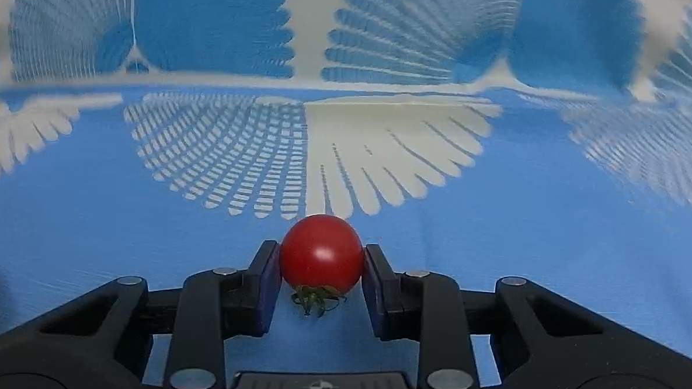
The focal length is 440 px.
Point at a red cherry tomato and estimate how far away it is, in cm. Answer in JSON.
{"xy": [322, 252], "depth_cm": 13.1}
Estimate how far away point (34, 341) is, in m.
0.058
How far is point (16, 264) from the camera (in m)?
0.191
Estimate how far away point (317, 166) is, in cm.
25.4
